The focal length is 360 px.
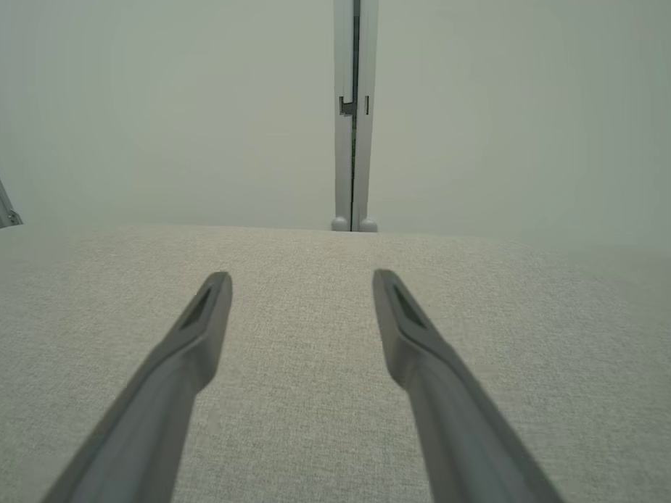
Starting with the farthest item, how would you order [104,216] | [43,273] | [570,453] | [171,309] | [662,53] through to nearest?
[104,216] → [662,53] → [43,273] → [171,309] → [570,453]

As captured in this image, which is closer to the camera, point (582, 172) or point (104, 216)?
point (582, 172)

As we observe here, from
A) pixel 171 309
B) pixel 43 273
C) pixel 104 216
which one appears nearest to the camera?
pixel 171 309

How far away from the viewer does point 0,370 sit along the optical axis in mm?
257

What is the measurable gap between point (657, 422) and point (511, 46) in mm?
625

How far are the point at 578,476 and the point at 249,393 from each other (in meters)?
0.20

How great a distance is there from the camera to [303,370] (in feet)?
0.88

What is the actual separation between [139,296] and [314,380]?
20.5cm

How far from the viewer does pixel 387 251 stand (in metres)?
0.44

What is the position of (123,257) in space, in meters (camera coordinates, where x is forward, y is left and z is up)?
(0.412, 0.258, -0.008)

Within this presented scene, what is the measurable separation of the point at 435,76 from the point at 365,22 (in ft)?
0.53

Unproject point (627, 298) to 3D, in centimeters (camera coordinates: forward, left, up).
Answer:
(36.1, -26.9, -4.4)

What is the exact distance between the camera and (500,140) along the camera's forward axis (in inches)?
28.55

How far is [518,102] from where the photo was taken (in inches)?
27.26

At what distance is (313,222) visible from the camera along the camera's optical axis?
85.6cm

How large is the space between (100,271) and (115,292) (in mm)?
57

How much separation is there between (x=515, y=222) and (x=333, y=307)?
60.9 centimetres

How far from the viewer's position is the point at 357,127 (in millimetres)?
747

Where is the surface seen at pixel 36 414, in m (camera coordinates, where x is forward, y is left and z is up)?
(0.226, 0.212, -0.117)

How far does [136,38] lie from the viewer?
0.70m

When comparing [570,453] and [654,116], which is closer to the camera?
[570,453]

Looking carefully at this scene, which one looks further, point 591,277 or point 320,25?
point 320,25

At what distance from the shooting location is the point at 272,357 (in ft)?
0.91
